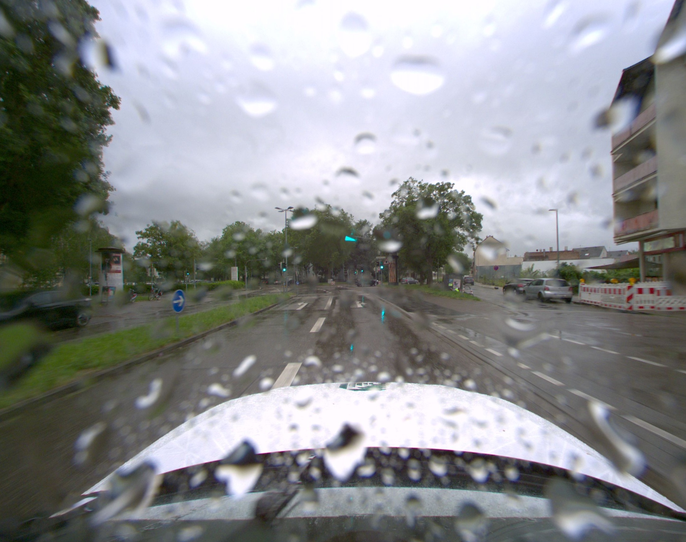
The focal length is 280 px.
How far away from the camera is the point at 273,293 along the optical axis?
20.4 metres

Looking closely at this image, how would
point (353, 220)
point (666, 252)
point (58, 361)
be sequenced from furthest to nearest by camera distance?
point (353, 220)
point (666, 252)
point (58, 361)

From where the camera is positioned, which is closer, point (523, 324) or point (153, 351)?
point (153, 351)

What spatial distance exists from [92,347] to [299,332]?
14.4 ft

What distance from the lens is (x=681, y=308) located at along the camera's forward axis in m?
10.6

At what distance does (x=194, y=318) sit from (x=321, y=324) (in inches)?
188

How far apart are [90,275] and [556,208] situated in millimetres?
52581

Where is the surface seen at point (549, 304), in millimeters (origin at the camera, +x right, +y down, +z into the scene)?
(10796, 1734, 14115)

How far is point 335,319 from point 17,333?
10140 millimetres

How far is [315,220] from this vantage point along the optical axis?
6871cm

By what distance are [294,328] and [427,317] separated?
478 centimetres

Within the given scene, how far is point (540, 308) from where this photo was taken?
12245 mm

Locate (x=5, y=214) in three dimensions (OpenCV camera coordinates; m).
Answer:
(-15.05, -2.48, 13.59)

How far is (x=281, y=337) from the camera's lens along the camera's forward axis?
7.52 m

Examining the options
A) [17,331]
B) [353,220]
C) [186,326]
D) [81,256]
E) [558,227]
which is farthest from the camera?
[353,220]

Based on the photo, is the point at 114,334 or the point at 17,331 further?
the point at 17,331

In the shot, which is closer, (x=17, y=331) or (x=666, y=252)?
(x=17, y=331)

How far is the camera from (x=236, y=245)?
216 ft

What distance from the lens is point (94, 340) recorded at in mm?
6836

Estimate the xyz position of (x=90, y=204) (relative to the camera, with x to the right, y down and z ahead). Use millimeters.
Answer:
(-13507, -3503, 16078)

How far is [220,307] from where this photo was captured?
535 inches

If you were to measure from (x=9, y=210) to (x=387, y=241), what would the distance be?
2827 centimetres

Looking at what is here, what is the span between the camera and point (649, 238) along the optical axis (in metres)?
17.0
